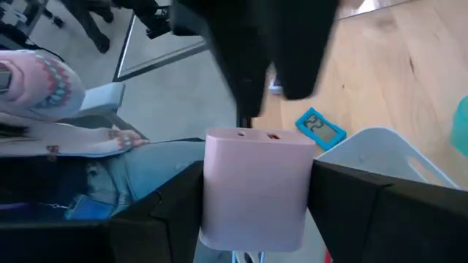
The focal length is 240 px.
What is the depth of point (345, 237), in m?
0.07
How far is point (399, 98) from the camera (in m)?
0.31
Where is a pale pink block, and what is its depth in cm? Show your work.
Location: (256, 197)
Opposite edges: (203, 187), (307, 193)
Span in pixels = sqrt((307 - 203)^2 + (193 - 187)^2) = 104 px
Real span ≈ 3.9 cm
Distance = focal length * real span / span in pixels = 240 * 3.9 / 104 = 9.0 cm
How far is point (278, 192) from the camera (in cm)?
8.5
